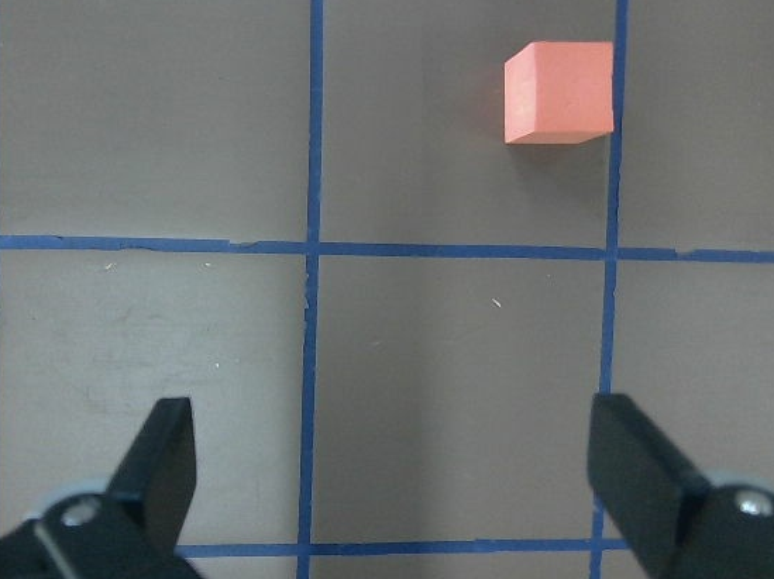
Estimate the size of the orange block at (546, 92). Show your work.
Real size ≈ 7.7 cm
Edge pixels: (505, 92), (611, 92)
Size in pixels = 611 - 505 = 106 px
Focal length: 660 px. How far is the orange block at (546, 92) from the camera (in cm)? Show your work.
Distance from the camera = focal length × real size / size in pixels = 660 × 7.7 / 106 = 47.9 cm
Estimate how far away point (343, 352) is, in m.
0.514
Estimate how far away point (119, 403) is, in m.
0.503
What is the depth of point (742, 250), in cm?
53.7
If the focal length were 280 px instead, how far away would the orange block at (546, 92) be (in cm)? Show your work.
Distance from the camera = focal length × real size / size in pixels = 280 × 7.7 / 106 = 20.3 cm
